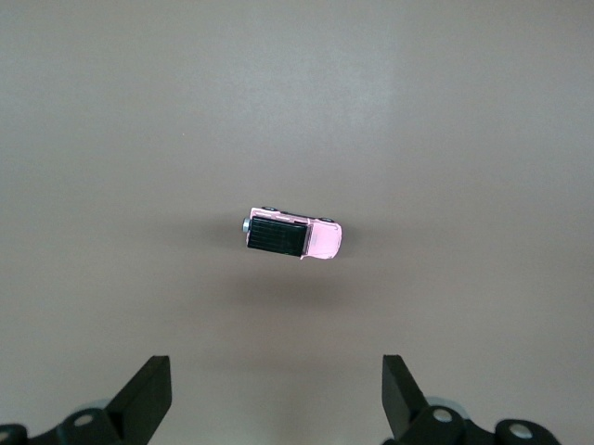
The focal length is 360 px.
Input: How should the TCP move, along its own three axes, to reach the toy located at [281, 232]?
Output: left: 1.3 cm / up: 2.9 cm / forward: 29.5 cm
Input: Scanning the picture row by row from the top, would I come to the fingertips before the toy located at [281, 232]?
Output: no
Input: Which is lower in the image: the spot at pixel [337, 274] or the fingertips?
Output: the fingertips
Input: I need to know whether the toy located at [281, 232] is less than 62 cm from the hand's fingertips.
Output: yes
